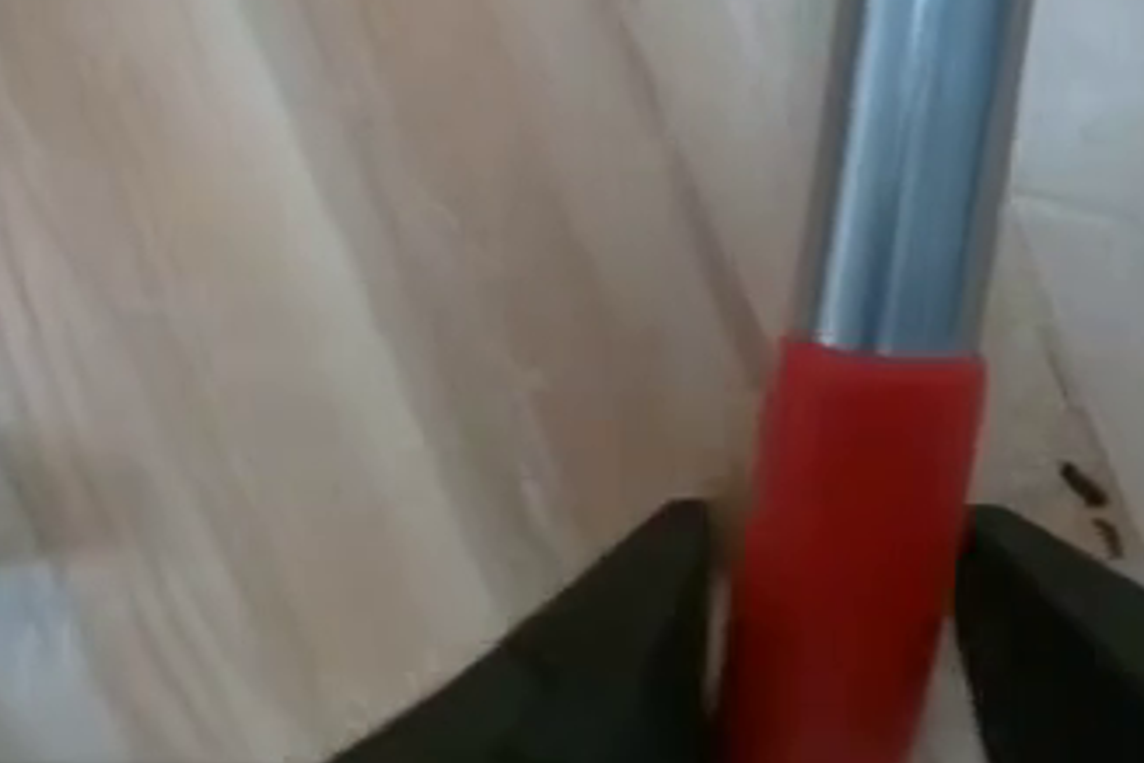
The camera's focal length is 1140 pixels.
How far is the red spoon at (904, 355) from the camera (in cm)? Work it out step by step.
Actual size ≈ 1.6 cm
Endpoints: (793, 337), (983, 369)
Size in the image = √((983 - 793)² + (369 - 337)²) = 193 px
Depth = focal length × actual size / size in the image = 1140 × 1.6 / 193 = 9.5 cm
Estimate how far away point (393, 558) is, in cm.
11.3
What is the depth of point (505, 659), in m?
0.07
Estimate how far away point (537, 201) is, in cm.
10.8
